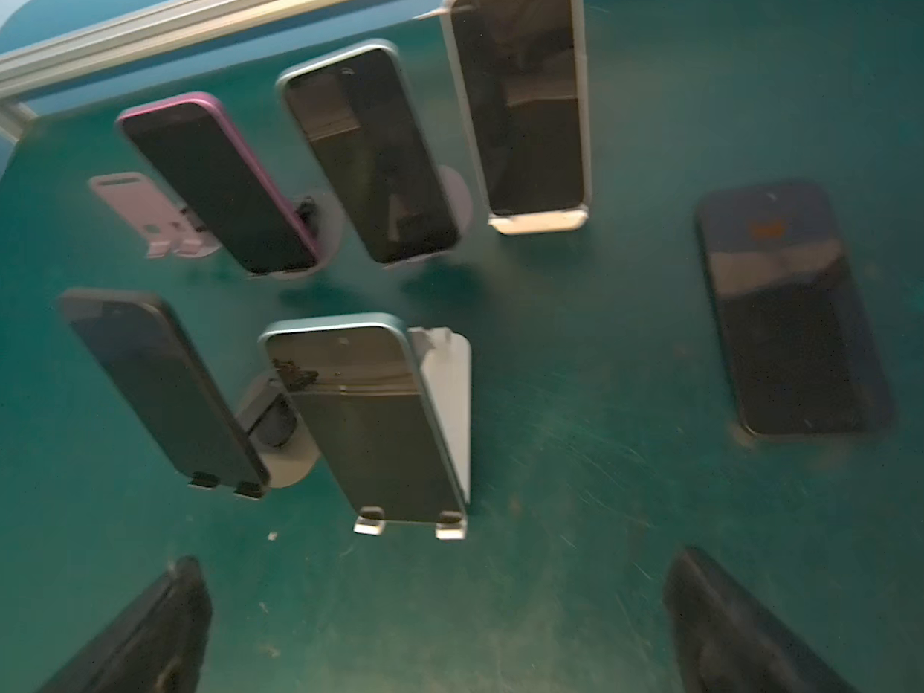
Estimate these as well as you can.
Question: With y growing downward, would a filter keeping objects whose y is greater than the y of the dark phone near 123,322 keep the purple phone near 183,133?
Answer: no

Question: Looking from the camera, where would a wedge on the purple phone near 183,133 stop it from drifting sideways into the black phone near 803,356, right or left?
Answer: right

Question: Moving the purple phone near 183,133 the least distance sideways to touch a side border, which border, right or left, would it touch?
Answer: left

